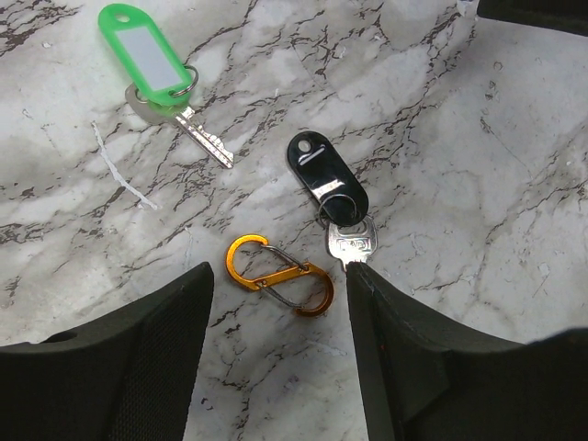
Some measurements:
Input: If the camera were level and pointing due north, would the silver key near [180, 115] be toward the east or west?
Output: west
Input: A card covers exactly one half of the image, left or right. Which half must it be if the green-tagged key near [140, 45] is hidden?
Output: left
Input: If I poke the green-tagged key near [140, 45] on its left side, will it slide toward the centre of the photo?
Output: yes
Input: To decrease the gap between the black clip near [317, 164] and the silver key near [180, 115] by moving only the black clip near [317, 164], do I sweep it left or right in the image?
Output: left
